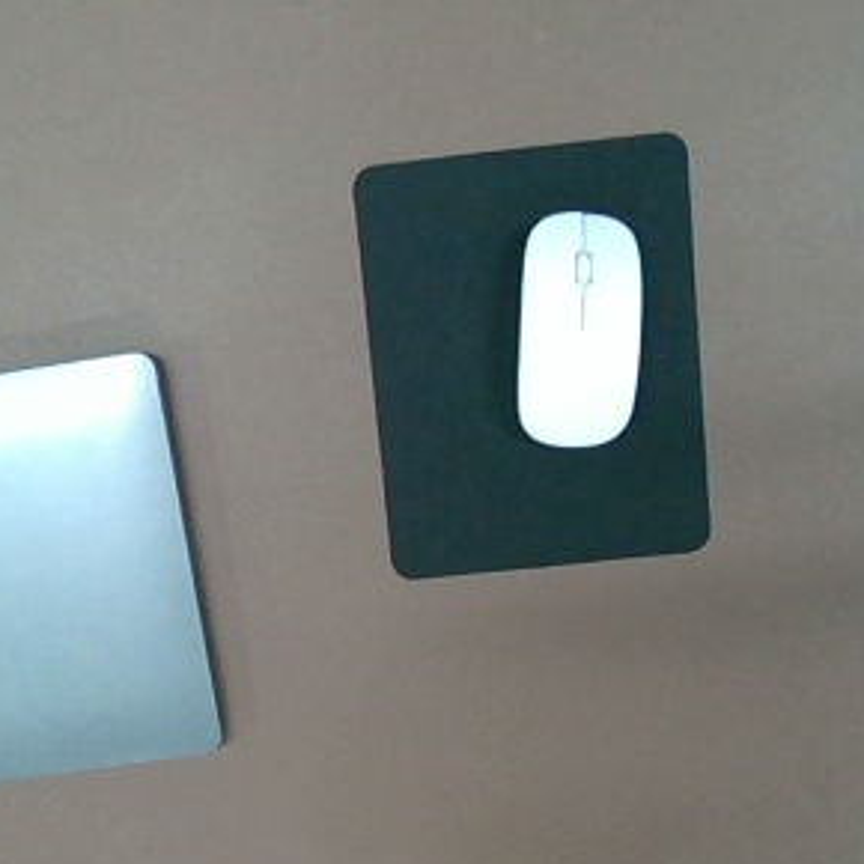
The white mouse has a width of 5.7 centimeters.
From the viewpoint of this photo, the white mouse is 56.0 centimeters away.
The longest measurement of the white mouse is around 11.2 centimeters.
